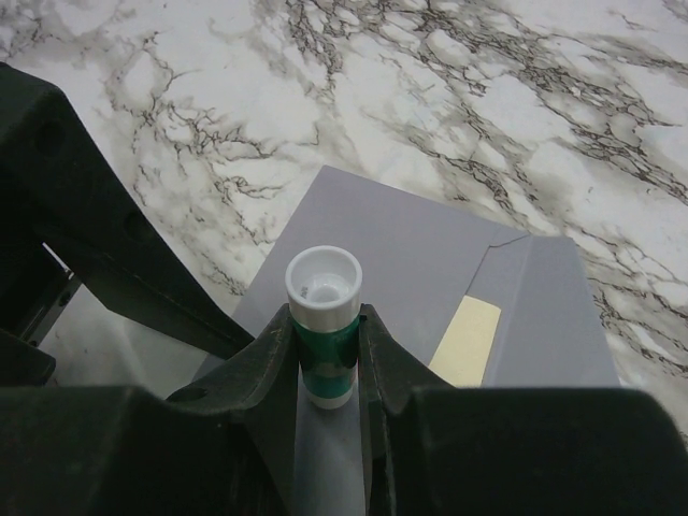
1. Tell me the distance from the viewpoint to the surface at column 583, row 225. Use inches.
about 8.0 inches
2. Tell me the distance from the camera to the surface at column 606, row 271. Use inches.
about 7.5 inches
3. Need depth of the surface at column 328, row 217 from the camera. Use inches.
about 8.2 inches
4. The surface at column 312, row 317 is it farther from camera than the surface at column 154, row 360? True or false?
false
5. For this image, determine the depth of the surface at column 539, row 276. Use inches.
about 7.5 inches
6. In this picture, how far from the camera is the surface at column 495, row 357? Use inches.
about 6.8 inches
